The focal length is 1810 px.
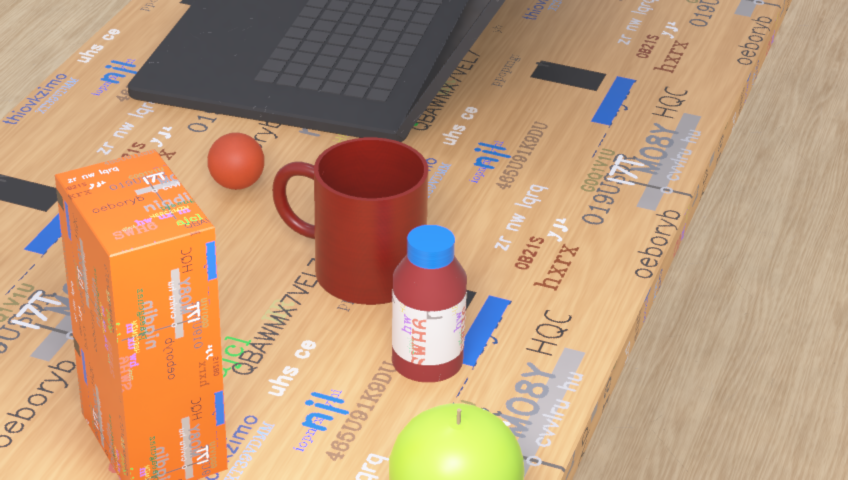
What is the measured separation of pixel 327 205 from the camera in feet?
4.006

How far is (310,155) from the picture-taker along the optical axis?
1.406m

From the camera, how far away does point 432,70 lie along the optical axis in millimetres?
1452

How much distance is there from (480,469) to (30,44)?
1987 mm

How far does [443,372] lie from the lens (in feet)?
3.892

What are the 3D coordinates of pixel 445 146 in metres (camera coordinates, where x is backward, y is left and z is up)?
(-1.421, -0.017, 0.073)

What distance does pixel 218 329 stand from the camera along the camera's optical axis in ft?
3.448

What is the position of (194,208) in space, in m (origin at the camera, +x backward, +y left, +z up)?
(-1.023, 0.129, 0.018)

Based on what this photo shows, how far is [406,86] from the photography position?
147.0 centimetres

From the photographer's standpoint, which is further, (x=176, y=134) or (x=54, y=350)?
(x=176, y=134)

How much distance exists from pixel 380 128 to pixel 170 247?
0.439 meters

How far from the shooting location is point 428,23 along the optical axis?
5.098 feet

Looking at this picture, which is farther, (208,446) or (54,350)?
(54,350)

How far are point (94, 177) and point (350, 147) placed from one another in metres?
0.260

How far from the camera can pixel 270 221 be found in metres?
1.332

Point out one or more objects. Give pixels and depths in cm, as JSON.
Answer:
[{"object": "mug", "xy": [357, 225], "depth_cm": 121.6}, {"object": "bottle", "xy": [429, 307], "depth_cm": 115.2}]

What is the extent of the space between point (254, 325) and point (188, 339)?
19.0 centimetres
